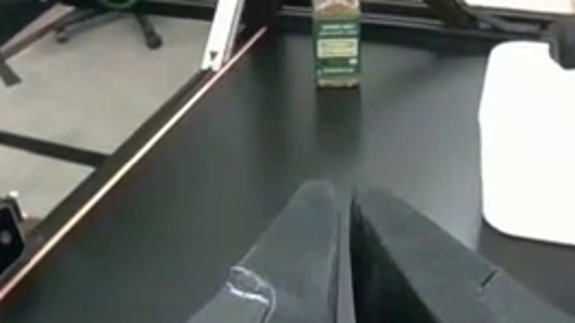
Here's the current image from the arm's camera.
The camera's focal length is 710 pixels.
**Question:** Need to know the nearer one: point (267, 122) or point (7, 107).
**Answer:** Point (267, 122), it seems.

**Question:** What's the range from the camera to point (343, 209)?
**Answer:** Approximately 47.2 centimeters.

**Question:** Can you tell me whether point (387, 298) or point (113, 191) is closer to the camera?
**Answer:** Point (387, 298), it seems.

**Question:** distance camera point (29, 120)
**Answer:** I'd say 227.0 centimeters.

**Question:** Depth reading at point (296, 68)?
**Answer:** Roughly 67.9 centimeters.

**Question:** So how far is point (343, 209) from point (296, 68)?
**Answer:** Somewhere around 24.1 centimeters.

